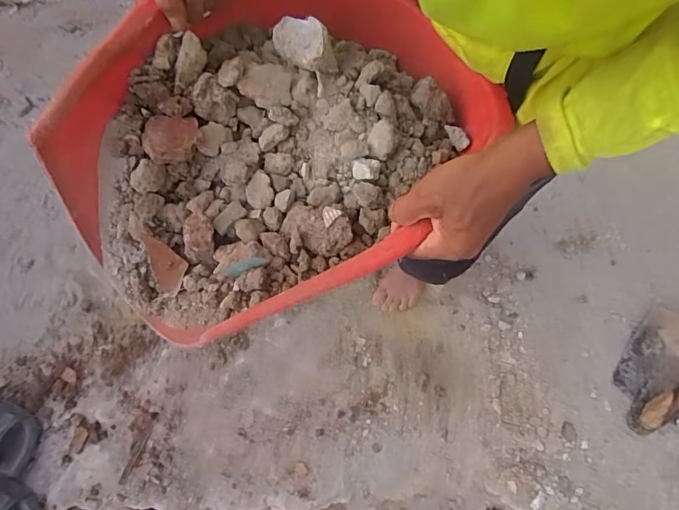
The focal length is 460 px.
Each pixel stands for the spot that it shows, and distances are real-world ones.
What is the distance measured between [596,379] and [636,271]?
280mm

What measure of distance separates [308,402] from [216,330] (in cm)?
73.2

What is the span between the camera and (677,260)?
1085 mm

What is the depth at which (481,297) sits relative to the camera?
1.093 m

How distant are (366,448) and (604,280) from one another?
0.675 metres

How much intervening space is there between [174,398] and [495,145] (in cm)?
91.5

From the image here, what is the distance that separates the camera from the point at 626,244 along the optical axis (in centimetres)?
111.0

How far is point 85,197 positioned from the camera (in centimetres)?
42.2

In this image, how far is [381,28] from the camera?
0.533m

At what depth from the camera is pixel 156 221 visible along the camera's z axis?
0.445 metres

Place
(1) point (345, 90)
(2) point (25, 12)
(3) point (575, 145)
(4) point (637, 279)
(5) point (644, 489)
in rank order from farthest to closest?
(2) point (25, 12)
(4) point (637, 279)
(5) point (644, 489)
(1) point (345, 90)
(3) point (575, 145)

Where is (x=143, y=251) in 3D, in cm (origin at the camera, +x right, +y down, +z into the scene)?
(-19.3, -0.4, 45.0)

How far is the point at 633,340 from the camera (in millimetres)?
1023

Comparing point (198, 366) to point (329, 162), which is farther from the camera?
point (198, 366)

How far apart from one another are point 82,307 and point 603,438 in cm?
119.8

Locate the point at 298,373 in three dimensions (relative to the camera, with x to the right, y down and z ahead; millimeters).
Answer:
(-94, 268, 1063)

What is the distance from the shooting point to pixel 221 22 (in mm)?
502

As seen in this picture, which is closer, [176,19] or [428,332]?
[176,19]

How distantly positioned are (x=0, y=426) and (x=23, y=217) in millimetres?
501

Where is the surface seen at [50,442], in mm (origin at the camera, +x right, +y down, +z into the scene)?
(-606, 390, 975)

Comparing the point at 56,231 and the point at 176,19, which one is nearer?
the point at 176,19

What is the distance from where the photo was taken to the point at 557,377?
1.023m

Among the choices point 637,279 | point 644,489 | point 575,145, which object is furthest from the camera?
point 637,279
